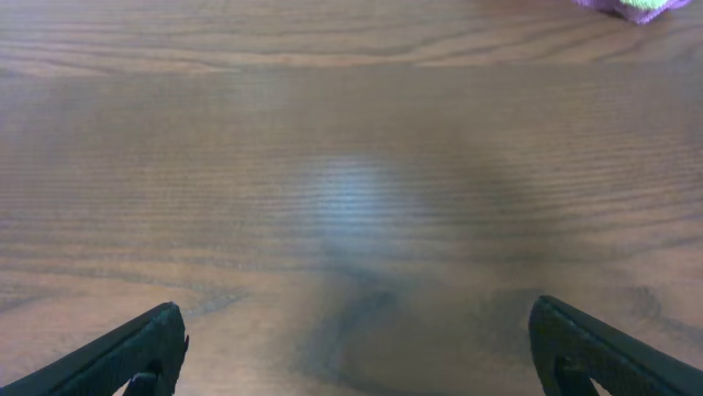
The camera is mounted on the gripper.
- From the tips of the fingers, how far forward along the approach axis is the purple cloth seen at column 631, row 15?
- ~10.4 inches
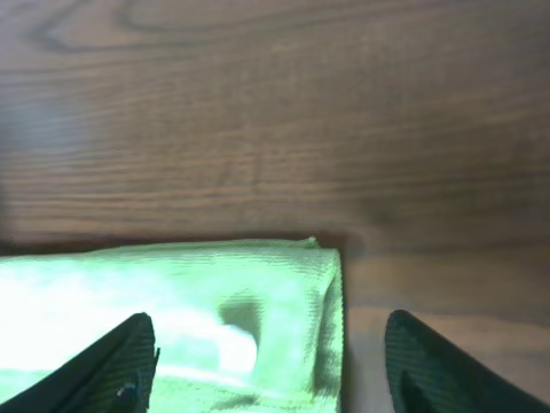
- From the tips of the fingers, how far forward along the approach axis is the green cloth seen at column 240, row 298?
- ~2.9 inches
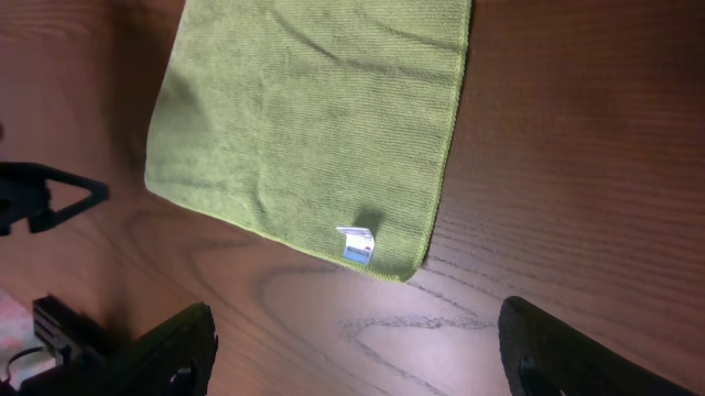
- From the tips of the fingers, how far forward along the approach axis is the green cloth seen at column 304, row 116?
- ~7.4 inches
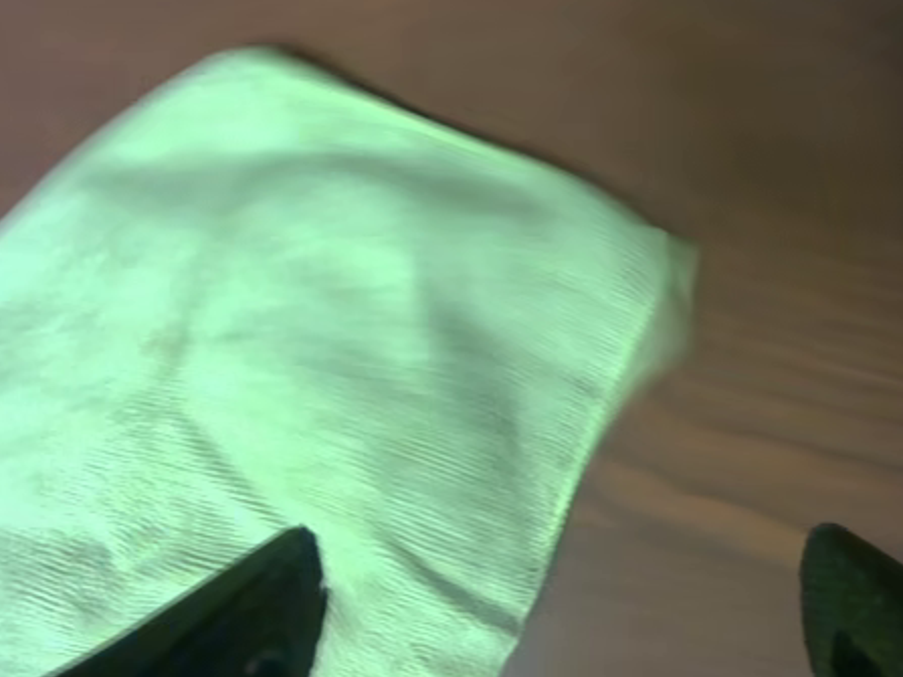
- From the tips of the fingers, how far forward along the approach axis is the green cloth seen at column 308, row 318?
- ~5.6 inches
